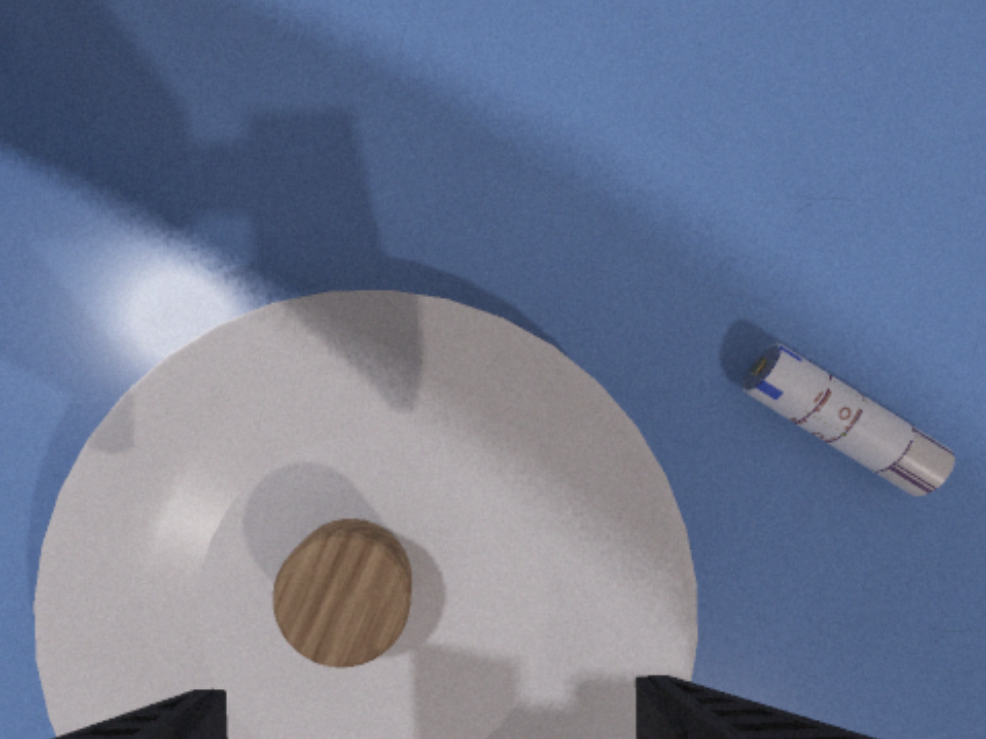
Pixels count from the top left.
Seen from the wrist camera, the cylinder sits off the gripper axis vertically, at 7 millimeters up.
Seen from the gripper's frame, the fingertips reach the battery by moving 127 millimeters right, 56 millimeters up and 91 millimeters forward.
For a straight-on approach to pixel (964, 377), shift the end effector 175 millimeters right and 70 millimeters up.
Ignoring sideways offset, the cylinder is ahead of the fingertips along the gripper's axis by 73 millimeters.
